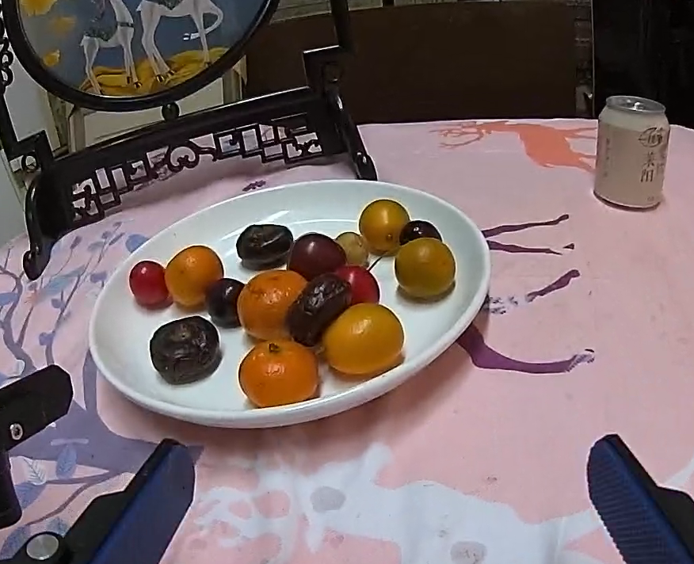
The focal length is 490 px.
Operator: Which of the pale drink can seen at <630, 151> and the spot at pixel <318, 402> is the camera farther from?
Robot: Looks like the pale drink can seen at <630, 151>.
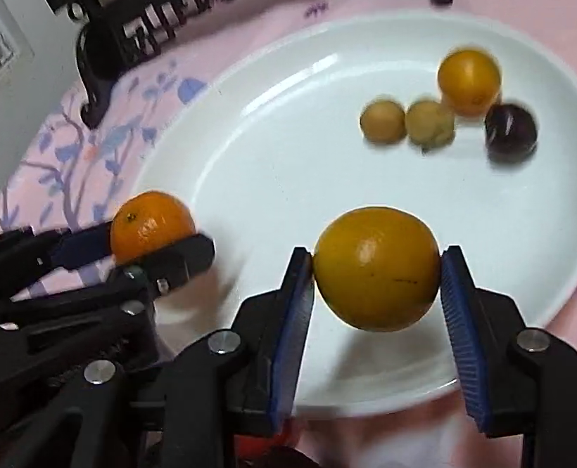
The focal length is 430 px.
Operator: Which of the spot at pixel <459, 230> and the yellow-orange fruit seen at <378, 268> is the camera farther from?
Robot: Looks like the spot at pixel <459, 230>.
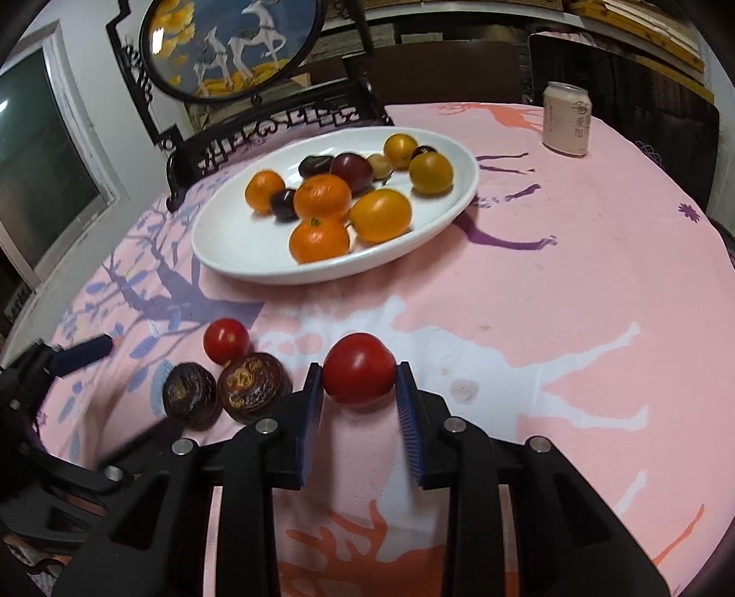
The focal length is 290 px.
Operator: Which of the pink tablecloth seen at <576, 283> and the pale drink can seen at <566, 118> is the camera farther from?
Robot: Looks like the pale drink can.
